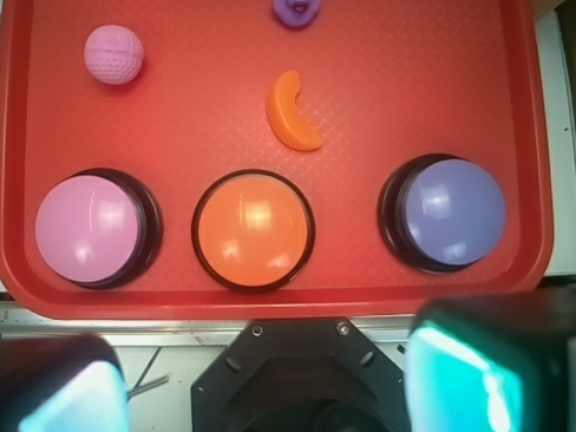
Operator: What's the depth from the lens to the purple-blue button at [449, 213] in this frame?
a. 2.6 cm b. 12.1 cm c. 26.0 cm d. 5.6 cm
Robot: c.
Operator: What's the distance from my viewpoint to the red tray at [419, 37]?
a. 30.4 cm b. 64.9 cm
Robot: a.
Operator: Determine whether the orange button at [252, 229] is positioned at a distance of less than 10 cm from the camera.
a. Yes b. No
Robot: b.
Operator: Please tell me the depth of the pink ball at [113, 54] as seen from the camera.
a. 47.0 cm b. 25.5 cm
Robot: b.
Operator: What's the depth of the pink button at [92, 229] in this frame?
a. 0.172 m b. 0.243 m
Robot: b.
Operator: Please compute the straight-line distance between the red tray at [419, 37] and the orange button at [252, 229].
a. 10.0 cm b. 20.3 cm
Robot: b.
